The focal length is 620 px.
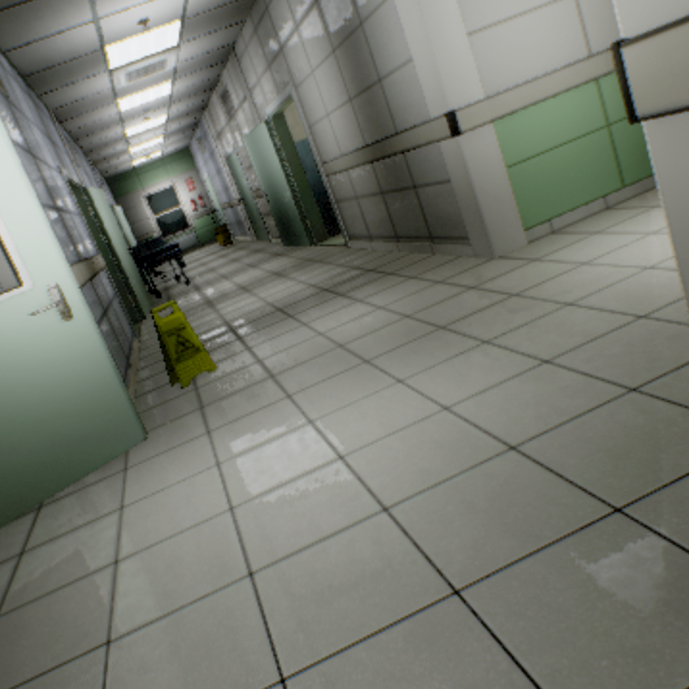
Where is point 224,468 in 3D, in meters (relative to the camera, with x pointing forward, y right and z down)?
(2.90, -0.58, 0.59)

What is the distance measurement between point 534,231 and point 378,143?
5.90ft

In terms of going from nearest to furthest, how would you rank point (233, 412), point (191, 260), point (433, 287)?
point (233, 412) → point (433, 287) → point (191, 260)

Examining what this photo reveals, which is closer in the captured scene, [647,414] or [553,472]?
[553,472]

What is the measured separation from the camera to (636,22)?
1.39m

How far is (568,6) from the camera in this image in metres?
4.74

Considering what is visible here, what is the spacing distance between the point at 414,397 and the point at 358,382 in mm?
507

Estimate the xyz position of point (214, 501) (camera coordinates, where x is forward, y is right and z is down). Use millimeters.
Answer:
(2611, -568, 672)

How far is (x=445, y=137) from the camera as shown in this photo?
4.72 metres

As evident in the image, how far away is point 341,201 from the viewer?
25.4 ft

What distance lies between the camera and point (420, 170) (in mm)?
5430

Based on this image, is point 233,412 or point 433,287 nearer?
point 233,412

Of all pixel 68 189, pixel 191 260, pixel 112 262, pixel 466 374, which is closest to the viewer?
pixel 466 374

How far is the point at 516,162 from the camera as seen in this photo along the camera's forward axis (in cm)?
483

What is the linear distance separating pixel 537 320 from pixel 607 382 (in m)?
0.90

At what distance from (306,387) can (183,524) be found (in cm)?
126

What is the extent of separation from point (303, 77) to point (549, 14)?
323cm

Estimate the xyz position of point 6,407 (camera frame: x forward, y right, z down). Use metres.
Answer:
(3.08, -1.79, 0.33)

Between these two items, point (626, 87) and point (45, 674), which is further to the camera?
point (45, 674)

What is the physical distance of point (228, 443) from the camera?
3176 millimetres

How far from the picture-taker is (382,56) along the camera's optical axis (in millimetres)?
5183

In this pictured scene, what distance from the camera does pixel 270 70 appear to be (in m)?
8.19

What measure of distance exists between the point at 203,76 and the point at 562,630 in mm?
10866
